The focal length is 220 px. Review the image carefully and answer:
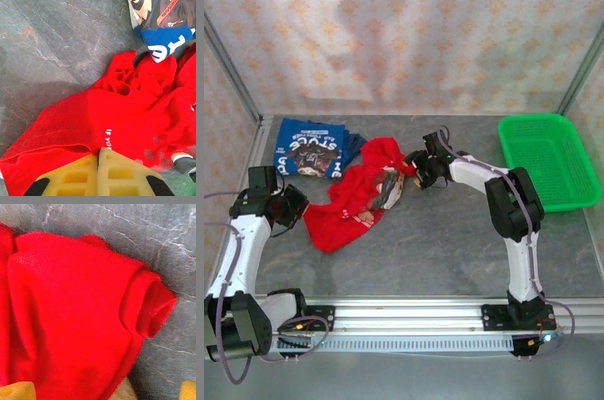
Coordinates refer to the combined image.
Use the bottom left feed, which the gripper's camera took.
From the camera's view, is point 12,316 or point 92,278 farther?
point 12,316

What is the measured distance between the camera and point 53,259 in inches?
4.32

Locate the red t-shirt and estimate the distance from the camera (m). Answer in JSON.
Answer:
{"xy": [70, 315], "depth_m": 0.119}

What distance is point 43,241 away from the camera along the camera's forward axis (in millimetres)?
117

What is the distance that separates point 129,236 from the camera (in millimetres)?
101

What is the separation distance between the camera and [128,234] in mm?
101

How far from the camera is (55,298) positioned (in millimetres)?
122

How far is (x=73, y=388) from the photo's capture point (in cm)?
11.3

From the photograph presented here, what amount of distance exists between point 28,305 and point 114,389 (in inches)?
2.66

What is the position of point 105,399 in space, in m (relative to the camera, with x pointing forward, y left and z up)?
(0.107, -0.004, -0.048)

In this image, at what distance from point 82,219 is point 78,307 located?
46 mm

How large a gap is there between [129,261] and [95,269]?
0.049 ft

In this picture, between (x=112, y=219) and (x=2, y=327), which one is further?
(x=2, y=327)

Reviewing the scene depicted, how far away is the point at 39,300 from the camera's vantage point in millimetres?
130

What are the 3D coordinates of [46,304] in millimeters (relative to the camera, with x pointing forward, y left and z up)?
(128, 29, -2)

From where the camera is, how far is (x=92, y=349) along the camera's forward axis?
11.7cm

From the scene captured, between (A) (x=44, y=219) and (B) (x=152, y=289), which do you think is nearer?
(B) (x=152, y=289)
